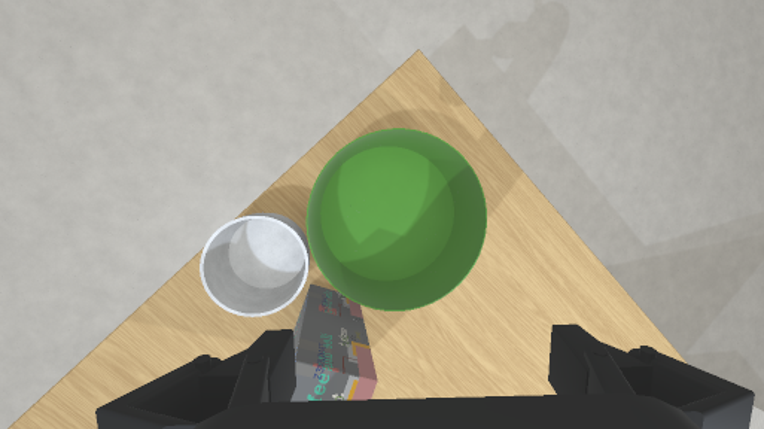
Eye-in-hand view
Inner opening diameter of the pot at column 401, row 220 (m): 0.230
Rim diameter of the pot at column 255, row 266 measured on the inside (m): 0.115
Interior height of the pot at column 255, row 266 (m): 0.089
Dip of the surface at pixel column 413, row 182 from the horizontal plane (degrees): 0
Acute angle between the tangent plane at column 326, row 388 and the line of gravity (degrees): 90
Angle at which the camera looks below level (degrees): 81
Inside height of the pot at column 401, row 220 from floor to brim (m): 0.095
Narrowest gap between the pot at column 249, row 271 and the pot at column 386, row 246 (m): 0.006
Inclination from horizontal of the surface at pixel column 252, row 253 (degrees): 0
